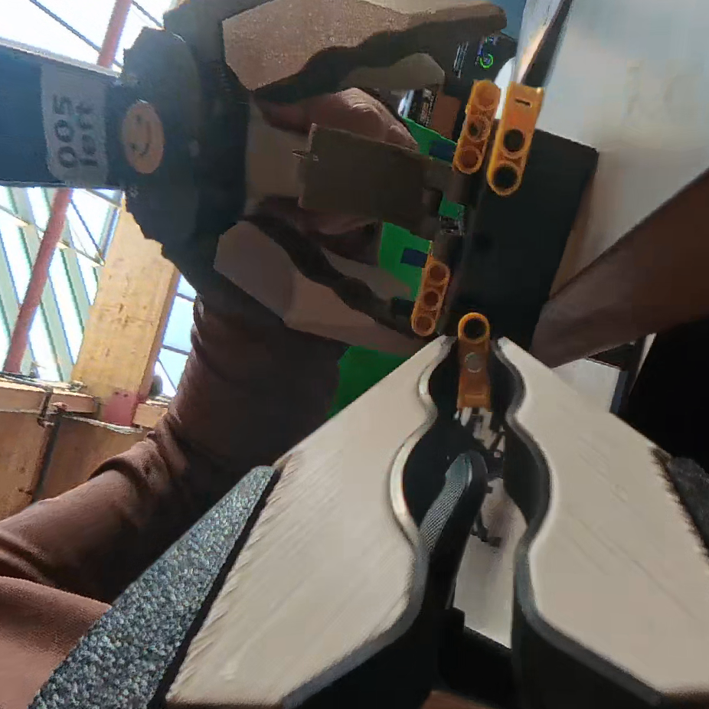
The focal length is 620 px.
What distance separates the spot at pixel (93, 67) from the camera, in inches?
10.3
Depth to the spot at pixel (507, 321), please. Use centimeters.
15.9
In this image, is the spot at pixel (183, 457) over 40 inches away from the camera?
no
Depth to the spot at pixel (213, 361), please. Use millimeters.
389
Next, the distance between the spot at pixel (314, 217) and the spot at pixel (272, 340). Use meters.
0.117
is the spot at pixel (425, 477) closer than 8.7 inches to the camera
yes
